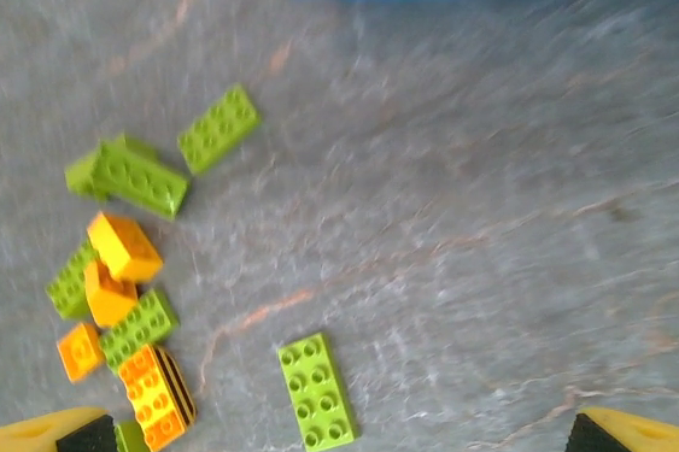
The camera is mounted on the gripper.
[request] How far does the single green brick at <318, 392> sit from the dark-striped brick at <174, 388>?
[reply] 4.2 in
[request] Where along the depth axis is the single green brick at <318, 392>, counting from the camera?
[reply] 10.8 in
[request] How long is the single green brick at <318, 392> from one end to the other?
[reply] 2.5 in
